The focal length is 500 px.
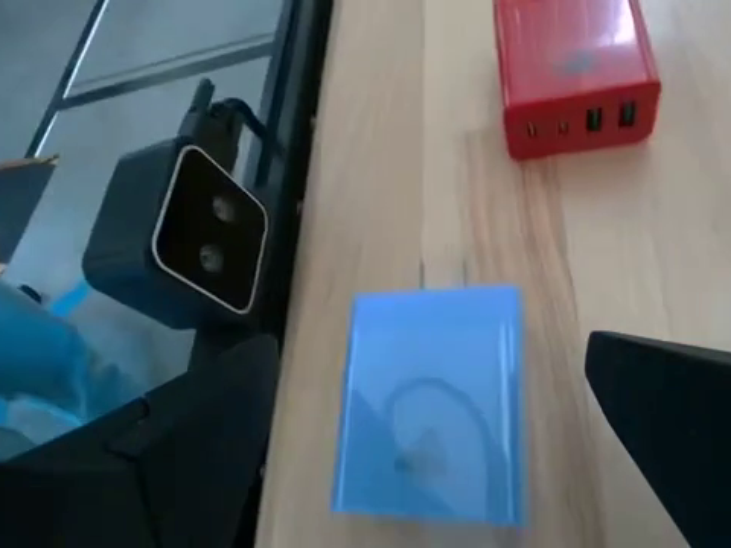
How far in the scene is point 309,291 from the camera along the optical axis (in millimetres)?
179

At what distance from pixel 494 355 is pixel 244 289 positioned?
0.09 m

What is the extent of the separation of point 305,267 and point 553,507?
11.2 cm

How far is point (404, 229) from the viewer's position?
0.578ft

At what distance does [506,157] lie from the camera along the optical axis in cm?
17.4

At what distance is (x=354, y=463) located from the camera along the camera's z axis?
0.12m

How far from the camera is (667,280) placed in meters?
0.14

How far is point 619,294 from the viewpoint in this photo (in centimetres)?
13.9

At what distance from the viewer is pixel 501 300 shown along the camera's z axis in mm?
122

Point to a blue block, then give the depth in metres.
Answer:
[437, 399], 0.117 metres

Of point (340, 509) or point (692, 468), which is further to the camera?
point (340, 509)

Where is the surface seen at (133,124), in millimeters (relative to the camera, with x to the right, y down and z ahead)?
(-780, -506, 1705)

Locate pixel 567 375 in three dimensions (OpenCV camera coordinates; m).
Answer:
(0.056, 0.028, 0.135)

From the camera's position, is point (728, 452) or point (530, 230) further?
point (530, 230)

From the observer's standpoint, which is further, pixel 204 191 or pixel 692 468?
pixel 204 191

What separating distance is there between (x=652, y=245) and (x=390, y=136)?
4.13 inches

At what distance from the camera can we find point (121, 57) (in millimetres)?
1959

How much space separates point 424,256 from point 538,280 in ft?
0.13

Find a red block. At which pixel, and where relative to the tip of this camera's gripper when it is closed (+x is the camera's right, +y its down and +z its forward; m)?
(574, 69), offset (0.047, -0.080, 0.037)
